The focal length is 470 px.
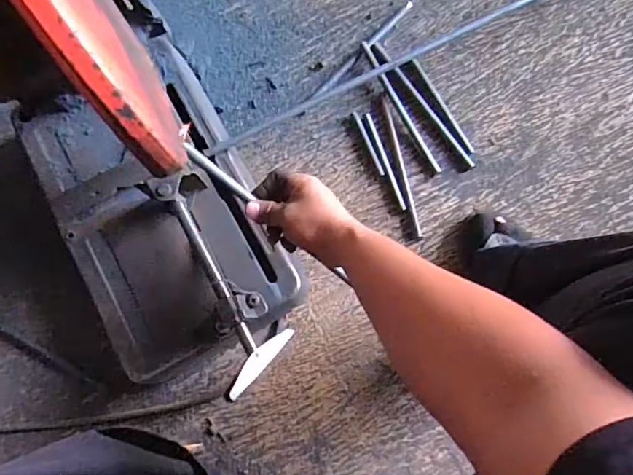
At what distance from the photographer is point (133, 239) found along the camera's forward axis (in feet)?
2.105

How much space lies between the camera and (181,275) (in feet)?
2.068

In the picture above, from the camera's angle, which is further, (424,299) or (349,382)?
(349,382)

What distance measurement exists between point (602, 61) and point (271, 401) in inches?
28.90

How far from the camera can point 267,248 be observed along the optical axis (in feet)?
2.088

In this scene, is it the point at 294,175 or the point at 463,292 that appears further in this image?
the point at 294,175

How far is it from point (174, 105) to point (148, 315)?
29.6cm

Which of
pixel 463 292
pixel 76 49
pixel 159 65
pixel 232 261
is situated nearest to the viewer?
pixel 76 49

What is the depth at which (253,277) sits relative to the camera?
622mm

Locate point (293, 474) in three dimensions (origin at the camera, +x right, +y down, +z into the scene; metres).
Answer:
(-0.029, 0.322, 0.637)

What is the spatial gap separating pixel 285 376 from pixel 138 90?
18.00 inches

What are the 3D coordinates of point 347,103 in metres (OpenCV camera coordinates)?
(0.051, -0.212, 0.739)

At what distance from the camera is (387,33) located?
754 mm

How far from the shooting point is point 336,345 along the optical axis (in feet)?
2.191

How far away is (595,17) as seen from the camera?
738 millimetres

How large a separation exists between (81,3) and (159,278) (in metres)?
0.395

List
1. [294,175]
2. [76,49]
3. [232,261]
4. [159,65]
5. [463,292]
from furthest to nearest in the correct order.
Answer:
[159,65]
[232,261]
[294,175]
[463,292]
[76,49]

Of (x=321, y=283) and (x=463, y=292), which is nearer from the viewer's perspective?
(x=463, y=292)

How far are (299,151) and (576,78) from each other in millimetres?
460

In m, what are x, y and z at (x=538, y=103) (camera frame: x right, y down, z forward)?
(0.353, -0.212, 0.717)

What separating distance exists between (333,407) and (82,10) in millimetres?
543

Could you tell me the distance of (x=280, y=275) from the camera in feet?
2.054

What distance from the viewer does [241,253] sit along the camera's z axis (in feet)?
2.075
